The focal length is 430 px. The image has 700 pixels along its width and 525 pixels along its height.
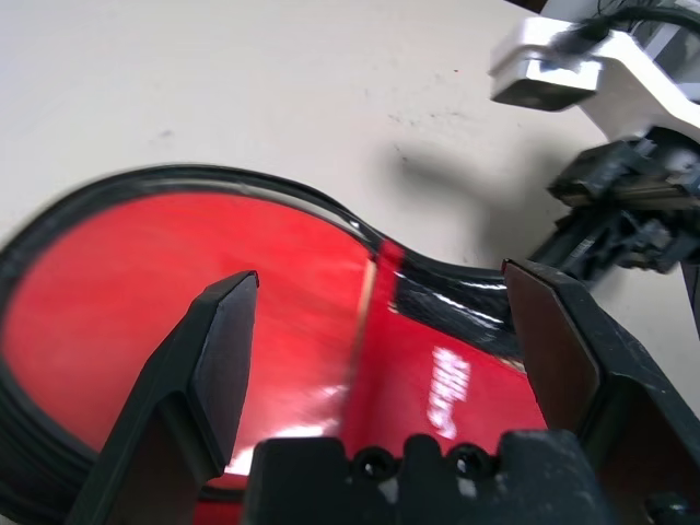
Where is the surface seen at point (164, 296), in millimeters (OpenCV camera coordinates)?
(-83, 14, 192)

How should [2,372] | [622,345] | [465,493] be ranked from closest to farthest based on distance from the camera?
[465,493] < [622,345] < [2,372]

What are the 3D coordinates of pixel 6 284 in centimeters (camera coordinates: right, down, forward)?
(-14.5, 0.8, 18.0)

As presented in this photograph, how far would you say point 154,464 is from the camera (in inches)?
2.75

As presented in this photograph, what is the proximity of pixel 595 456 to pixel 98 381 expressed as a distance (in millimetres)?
167

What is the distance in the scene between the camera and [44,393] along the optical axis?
15.9 centimetres

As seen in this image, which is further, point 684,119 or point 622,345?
point 684,119

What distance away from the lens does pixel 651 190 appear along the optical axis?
19.1cm

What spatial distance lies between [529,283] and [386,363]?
0.10 metres

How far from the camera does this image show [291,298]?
0.20m

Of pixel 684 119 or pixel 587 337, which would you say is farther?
pixel 684 119

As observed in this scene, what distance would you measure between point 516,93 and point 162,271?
193 millimetres

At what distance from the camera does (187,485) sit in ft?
0.26

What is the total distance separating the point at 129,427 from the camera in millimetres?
68

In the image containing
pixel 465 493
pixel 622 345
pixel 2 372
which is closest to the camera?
pixel 465 493

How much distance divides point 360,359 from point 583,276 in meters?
0.13

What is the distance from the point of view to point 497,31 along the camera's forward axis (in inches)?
19.98

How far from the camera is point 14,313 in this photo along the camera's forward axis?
0.17 metres

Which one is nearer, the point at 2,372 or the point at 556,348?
the point at 556,348

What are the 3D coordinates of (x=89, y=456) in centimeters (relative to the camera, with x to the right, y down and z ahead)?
(-9.3, 6.8, 15.2)

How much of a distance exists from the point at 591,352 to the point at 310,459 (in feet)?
0.17

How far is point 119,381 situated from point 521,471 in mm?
158

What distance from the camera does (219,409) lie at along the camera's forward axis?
87 millimetres
